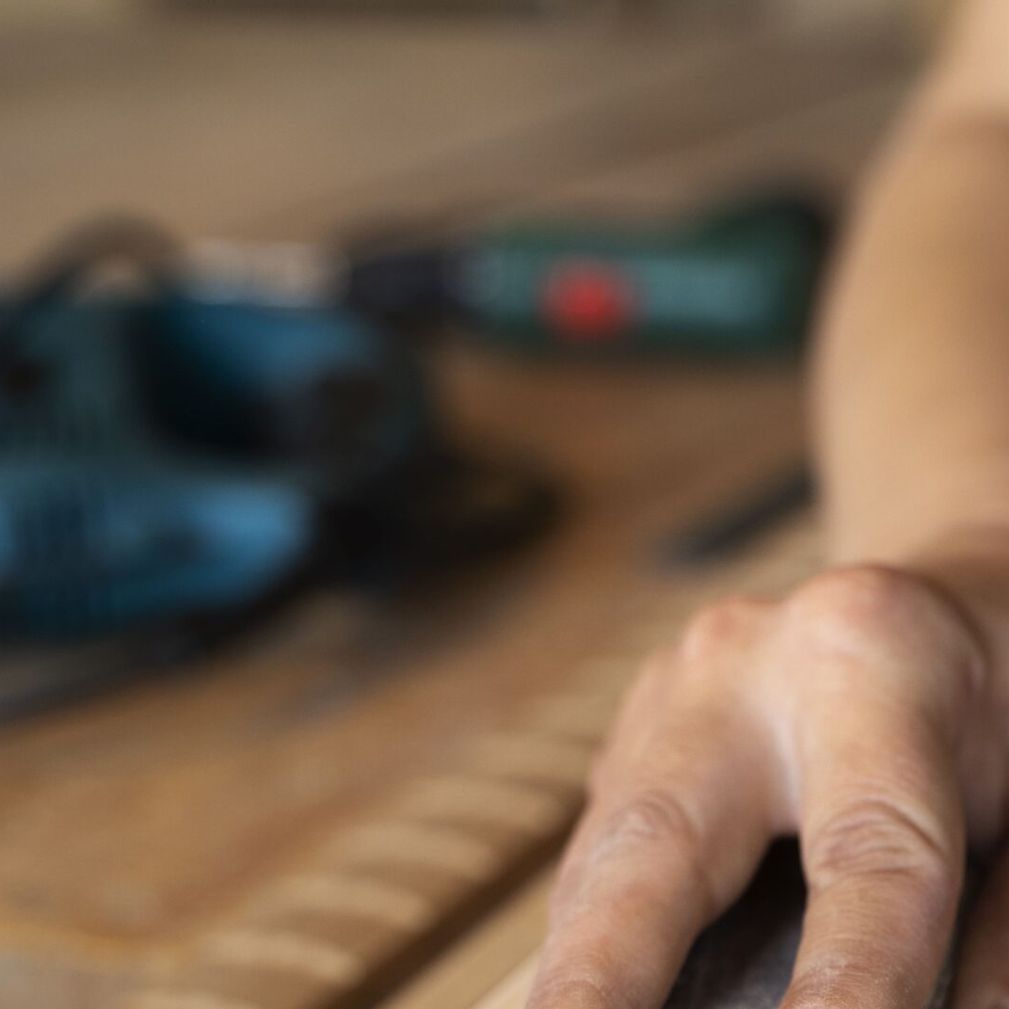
distance from camera to the blue power tool at (95, 458)?
1: 1.510 m 2: 2.510 m 3: 0.909 m
=> 3
distance from camera to point (670, 959)?
1: 1.076 m 2: 0.616 m
=> 2
distance from camera to the blurred background tool at (580, 278)?
1: 4.550 m 2: 0.591 m 3: 2.304 m 4: 1.167 m
=> 4
distance from camera to point (815, 656)?
1: 2.509 m 2: 0.652 m 3: 4.921 m 4: 1.279 m
=> 2
distance from camera to point (651, 284)?
1: 1.163 m 2: 2.227 m
=> 1
distance from camera to point (667, 861)?
1: 0.296 m 2: 0.627 m
=> 2
